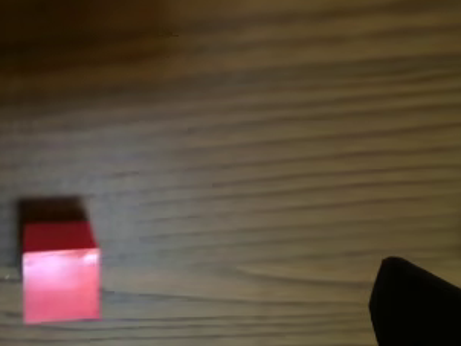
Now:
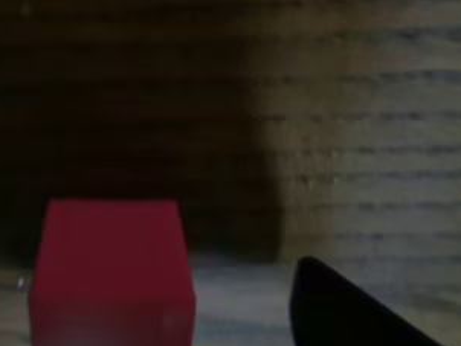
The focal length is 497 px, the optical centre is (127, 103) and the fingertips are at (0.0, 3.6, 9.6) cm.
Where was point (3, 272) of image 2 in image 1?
out of view
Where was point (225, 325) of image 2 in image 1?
[122, 296]
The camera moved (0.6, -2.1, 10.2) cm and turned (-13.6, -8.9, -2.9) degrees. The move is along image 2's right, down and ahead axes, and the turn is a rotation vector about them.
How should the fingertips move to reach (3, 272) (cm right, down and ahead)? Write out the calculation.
In image 1: out of view, so can't triangulate
Estimated depth ≈ 10.7 cm
Right of the camera = (x - centre x) · depth / focal length = (3 - 127) · 10.7 / 497 = -2.7 cm
Down from the camera = (y - centre y) · depth / focal length = (272 - 103) · 10.7 / 497 = 3.6 cm
Offset = (right, down, depth) - fingertips = (-2.7, 3.6, 10.7) - (0.0, 3.6, 9.6) = (-2.7, 0.0, 1.1) cm
Between the fingers? maybe
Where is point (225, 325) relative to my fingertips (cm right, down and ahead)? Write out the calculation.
In image 1: (122, 296)
Lens distortion: small
With the camera's turn undone = (122, 296) rotated by (13.6, 8.9, 2.9) degrees = (192, 172)
Parallax in y = 172 - 325 = -153 px
Pixels from centre = 172 - 103 = 69 px
Depth = (focal length · move down - pixels from centre · move ahead) / parallax = (497 · (-2.1) - 69 · 10.2) / (-153) = (-1043.7 - 703.8) / (-153) = -1747.5 / (-153) = 11.4 cm
Right of the camera = (x - centre x) · depth / focal length = (225 - 127) · 11.4 / 497 = 2.2 cm
Down from the camera = (y - centre y) · depth / focal length = (325 - 103) · 11.4 / 497 = 5.1 cm
Offset = (right, down, depth) - fingertips = (2.2, 5.1, 11.4) - (0.0, 3.6, 9.6) = (2.2, 1.5, 1.8) cm
Between the fingers? no
